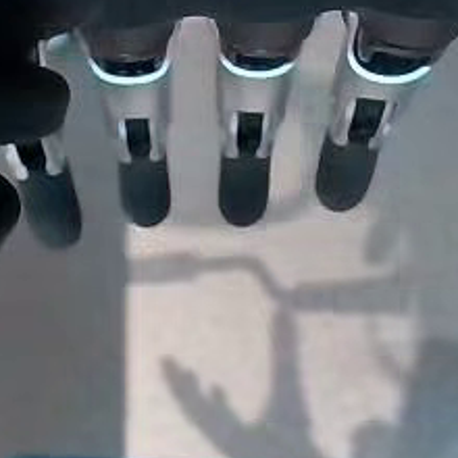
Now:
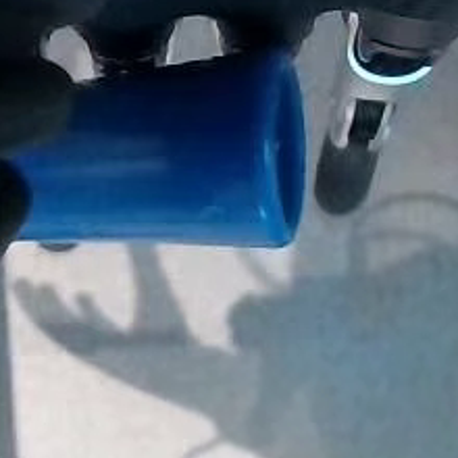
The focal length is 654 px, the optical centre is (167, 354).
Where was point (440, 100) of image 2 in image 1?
out of view
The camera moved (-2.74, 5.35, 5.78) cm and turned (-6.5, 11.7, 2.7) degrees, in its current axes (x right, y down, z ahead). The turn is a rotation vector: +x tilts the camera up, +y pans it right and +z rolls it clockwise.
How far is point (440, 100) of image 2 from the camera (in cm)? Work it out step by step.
Same point in image 1: out of view, so can't triangulate
Depth by eye ≈ 38.3 cm
